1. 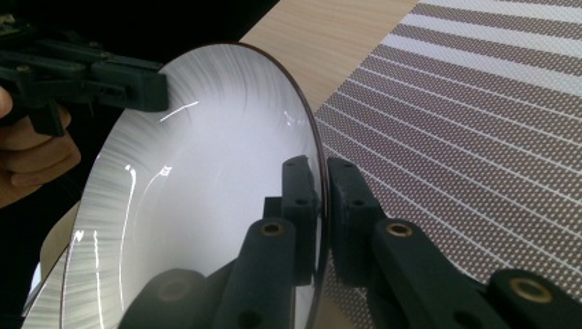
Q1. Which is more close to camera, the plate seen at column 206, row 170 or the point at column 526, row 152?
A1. It's the point at column 526, row 152.

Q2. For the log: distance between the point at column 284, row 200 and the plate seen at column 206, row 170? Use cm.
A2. ~11.4 centimetres

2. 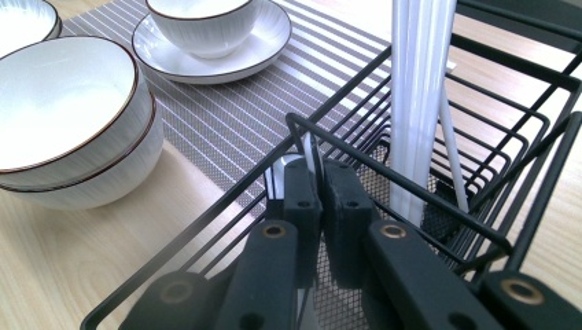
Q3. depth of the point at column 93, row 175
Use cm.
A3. The camera is 18.3 centimetres from the point at column 93, row 175.

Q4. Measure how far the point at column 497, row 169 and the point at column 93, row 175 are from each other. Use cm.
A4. About 31.8 centimetres apart.

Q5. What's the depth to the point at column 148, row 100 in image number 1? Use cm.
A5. Maybe 16.9 centimetres.

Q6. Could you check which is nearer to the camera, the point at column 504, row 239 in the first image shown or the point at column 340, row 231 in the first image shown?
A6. Should be the point at column 340, row 231 in the first image shown.

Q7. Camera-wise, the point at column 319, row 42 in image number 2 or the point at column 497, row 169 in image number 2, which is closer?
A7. It looks like the point at column 497, row 169 in image number 2 is nearer.

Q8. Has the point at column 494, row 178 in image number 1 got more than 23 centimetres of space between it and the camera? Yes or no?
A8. no

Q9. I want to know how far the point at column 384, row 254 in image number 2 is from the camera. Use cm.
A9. That's 6.3 centimetres.

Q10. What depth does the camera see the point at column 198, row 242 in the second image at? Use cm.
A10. I'd say 22.5 centimetres.

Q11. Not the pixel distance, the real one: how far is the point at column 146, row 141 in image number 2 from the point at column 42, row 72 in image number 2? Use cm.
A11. Best guess: 10.0 centimetres.

